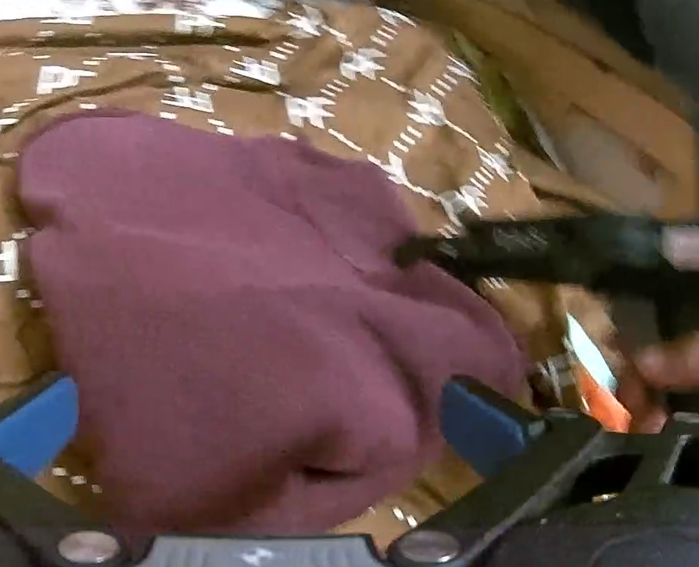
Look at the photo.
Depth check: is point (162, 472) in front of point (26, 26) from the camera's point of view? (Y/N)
Y
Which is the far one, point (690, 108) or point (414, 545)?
point (690, 108)
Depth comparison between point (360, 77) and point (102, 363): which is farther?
point (360, 77)
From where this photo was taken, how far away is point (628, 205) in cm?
55.7 centimetres
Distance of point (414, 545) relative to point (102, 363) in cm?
17.5 centimetres
